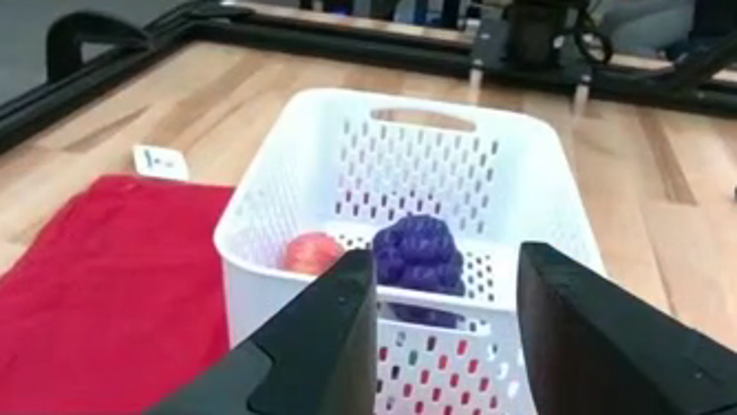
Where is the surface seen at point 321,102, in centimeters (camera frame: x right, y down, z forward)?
(-2.9, -6.5, 43.8)

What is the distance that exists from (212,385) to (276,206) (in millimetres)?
321

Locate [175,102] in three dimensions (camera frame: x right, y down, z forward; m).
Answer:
(-0.173, -0.095, 0.638)

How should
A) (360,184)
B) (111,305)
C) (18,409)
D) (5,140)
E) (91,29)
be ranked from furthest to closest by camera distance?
(91,29) → (5,140) → (360,184) → (111,305) → (18,409)

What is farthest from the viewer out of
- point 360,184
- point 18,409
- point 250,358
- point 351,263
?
point 360,184

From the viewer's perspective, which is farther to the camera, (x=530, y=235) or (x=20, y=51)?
(x=20, y=51)

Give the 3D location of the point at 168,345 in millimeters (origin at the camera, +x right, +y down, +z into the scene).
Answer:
(-97, 66, 353)

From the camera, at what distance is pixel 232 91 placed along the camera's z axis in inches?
26.66

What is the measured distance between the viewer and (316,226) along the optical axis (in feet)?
1.503

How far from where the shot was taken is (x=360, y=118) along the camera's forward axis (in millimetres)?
446

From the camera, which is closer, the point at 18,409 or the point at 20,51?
the point at 18,409

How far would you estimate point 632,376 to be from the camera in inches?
2.69

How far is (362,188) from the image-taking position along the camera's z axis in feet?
1.528

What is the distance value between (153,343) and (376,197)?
174 millimetres

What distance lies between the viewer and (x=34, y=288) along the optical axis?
380 millimetres

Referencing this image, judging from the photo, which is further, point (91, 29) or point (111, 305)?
point (91, 29)

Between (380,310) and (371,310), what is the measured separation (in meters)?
0.183

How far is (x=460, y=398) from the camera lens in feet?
0.934

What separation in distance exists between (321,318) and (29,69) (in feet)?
11.177

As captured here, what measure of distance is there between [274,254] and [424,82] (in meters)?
0.427

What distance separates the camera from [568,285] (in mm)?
90

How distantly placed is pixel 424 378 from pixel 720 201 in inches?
15.52

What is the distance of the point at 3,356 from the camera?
1.093 ft
